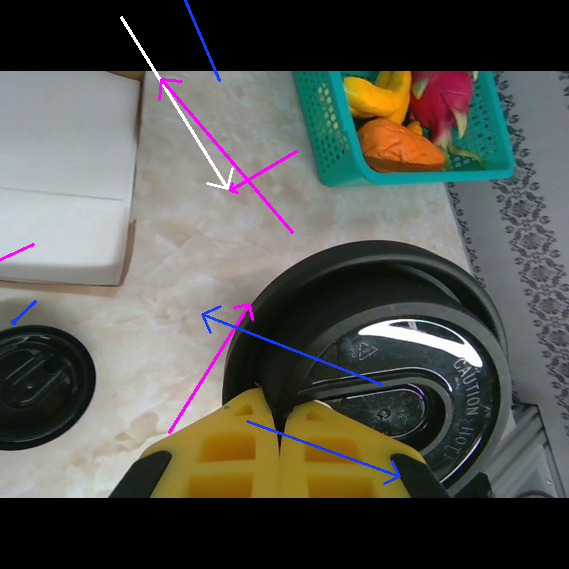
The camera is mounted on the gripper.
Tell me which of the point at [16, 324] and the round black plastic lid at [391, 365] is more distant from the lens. point at [16, 324]
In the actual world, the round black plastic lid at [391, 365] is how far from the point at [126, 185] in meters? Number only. 0.303
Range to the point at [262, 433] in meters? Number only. 0.071
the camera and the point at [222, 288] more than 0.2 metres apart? yes
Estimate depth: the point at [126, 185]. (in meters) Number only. 0.316
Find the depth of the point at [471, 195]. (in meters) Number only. 0.676
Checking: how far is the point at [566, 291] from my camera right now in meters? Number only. 0.586
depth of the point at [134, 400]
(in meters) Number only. 0.327
